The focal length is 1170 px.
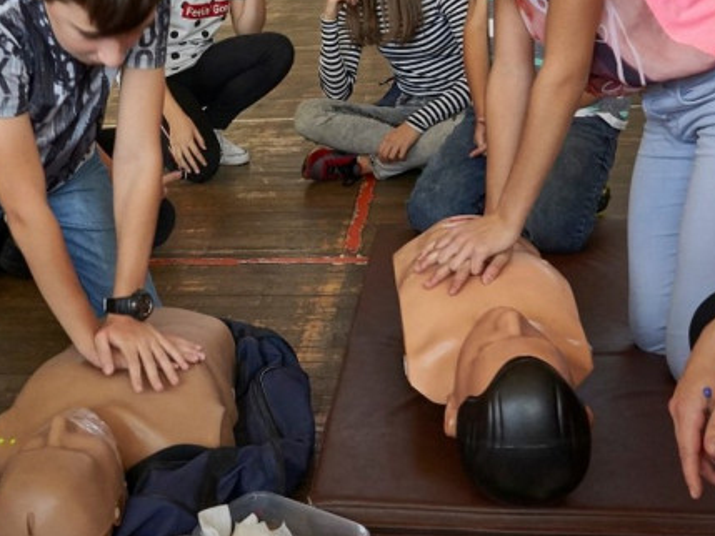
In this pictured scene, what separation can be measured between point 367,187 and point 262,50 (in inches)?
23.3

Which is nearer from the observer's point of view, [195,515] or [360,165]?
[195,515]

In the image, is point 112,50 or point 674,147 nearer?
point 112,50

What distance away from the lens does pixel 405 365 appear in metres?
2.04

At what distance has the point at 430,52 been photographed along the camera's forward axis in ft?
11.6

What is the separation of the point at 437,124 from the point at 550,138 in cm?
152

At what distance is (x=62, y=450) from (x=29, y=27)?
29.9 inches

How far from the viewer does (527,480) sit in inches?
65.3

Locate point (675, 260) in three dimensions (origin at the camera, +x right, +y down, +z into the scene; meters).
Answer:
(0.58, -0.02, 2.24)

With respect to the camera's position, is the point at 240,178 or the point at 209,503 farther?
the point at 240,178

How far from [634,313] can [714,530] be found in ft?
2.12

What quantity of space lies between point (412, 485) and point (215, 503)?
29 cm

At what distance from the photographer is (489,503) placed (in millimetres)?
1719

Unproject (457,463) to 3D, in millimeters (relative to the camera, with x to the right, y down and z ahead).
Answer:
(147, 294, 1812)

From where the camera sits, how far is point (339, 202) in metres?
3.39

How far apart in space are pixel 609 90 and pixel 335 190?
1315mm

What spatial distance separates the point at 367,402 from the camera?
1.98 metres

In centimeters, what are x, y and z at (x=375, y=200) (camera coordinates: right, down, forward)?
(5, -20, 339)

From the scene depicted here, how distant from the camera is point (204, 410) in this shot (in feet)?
5.98

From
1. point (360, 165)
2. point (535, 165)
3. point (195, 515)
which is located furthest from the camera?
point (360, 165)

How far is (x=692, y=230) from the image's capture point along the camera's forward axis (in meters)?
2.13

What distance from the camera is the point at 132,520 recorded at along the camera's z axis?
5.40 ft

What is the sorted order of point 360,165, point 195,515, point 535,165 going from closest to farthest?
point 195,515 → point 535,165 → point 360,165
